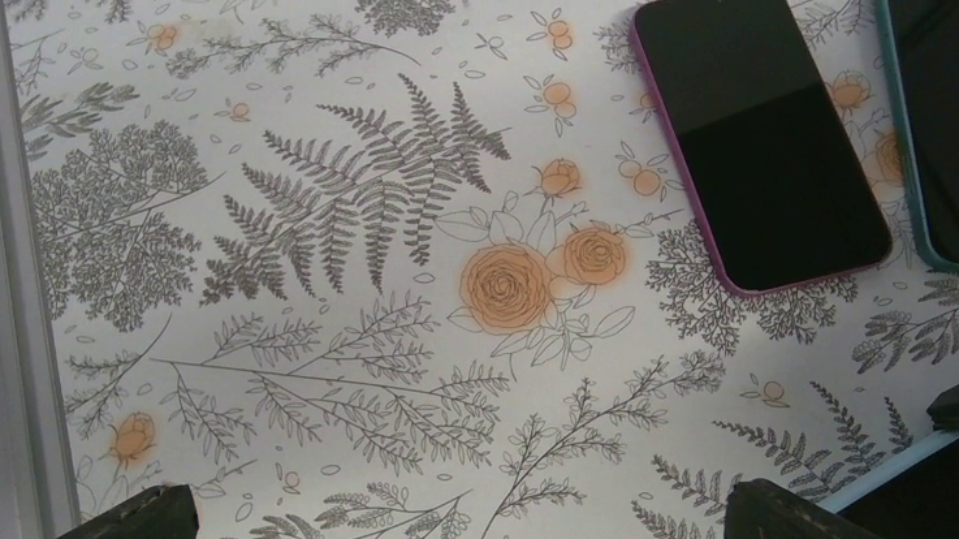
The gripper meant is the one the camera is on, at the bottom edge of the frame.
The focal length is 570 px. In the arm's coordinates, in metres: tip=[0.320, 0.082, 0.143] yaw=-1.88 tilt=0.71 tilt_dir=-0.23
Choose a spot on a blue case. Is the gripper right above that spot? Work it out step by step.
Blue case: pixel (914, 198)
Spot straight below the gripper: (483, 488)
Offset right in the image ≈ 0.187 m
Offset up in the image ≈ 0.115 m
Image right, in the arm's axes = (cos(yaw), sin(yaw)) = (cos(-1.88), sin(-1.88)) = (-0.304, -0.953)
Image up, in the arm's axes = (-sin(yaw), cos(yaw)) = (0.953, -0.304)
Move = offset right × image right + offset up × image up = 0.187 × (-0.304, -0.953) + 0.115 × (0.953, -0.304) = (0.053, -0.213) m
Goal = tip + move = (0.320, 0.082) + (0.053, -0.213) = (0.373, -0.131) m
Length of the move = √(0.053² + (-0.213)²) = 0.219 m
Lined up (within 0.02 m)? 0.219 ≥ 0.02, so no
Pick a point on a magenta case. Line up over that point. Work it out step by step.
Magenta case: pixel (634, 38)
Spot straight below the gripper: (483, 488)
Offset right in the image ≈ 0.078 m
Offset up in the image ≈ 0.206 m
Image right, in the arm's axes = (cos(yaw), sin(yaw)) = (cos(-1.88), sin(-1.88)) = (-0.304, -0.953)
Image up, in the arm's axes = (-sin(yaw), cos(yaw)) = (0.953, -0.304)
Move = offset right × image right + offset up × image up = 0.078 × (-0.304, -0.953) + 0.206 × (0.953, -0.304) = (0.173, -0.137) m
Goal = tip + move = (0.320, 0.082) + (0.173, -0.137) = (0.493, -0.055) m
Length of the move = √(0.173² + (-0.137)²) = 0.221 m
Lined up before the move (within 0.02 m)? 0.221 ≥ 0.02, so no
